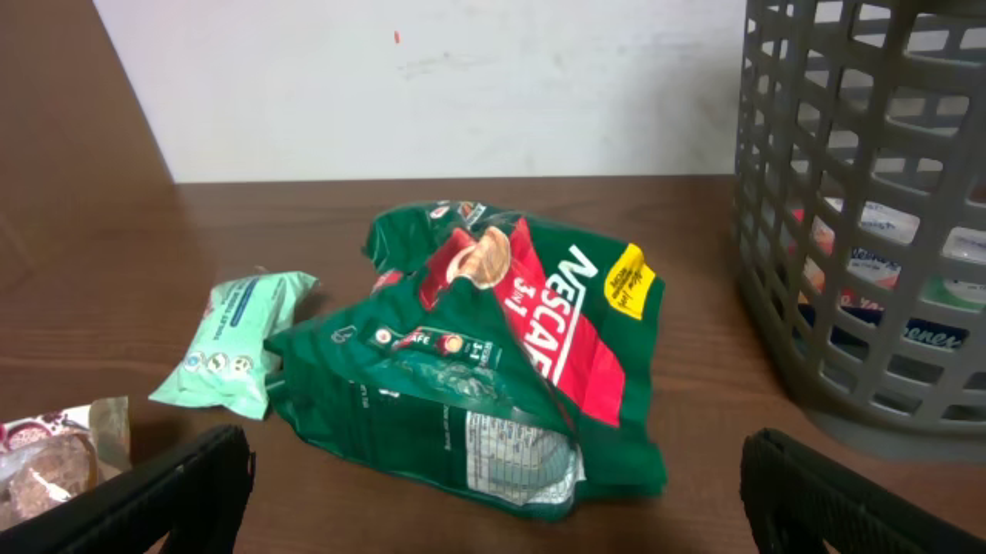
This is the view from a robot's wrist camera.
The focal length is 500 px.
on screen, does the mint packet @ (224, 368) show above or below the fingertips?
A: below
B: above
B: above
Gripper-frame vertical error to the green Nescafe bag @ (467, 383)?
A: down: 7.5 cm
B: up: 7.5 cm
A: down: 7.5 cm
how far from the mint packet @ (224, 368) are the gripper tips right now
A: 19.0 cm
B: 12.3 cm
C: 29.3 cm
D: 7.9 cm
C: 29.3 cm
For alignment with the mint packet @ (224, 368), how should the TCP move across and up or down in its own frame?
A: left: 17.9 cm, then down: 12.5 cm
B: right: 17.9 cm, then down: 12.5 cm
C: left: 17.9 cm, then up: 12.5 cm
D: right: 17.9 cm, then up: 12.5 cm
A: left: 17.9 cm, then down: 12.5 cm
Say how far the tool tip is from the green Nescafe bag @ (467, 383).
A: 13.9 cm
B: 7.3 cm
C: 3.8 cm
A: 13.9 cm
